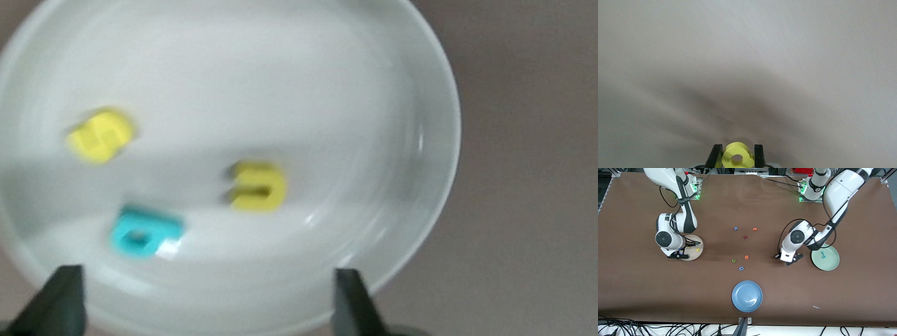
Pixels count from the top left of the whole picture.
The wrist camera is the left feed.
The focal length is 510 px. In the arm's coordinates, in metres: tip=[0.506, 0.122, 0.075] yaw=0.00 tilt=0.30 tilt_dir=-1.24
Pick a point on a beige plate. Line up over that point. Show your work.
Beige plate: pixel (255, 35)
Spot straight below the gripper: (204, 164)
Error right in the image ≈ 0.024 m
Error up in the image ≈ 0.062 m
Image right, in the arm's axes = (cos(yaw), sin(yaw)) = (cos(0.00), sin(0.00)) = (1.000, 0.000)
Image up, in the arm's axes = (-sin(yaw), cos(yaw)) = (0.000, 1.000)
Move = error right × image right + error up × image up = 0.024 × (1.000, 0.000) + 0.062 × (0.000, 1.000) = (0.024, 0.062) m
New position = tip + move = (0.506, 0.122) + (0.024, 0.062) = (0.530, 0.184) m
Length of the move = √(0.024² + 0.062²) = 0.066 m
Lined up to begin with (within 0.02 m)? 0.066 ≥ 0.02, so no
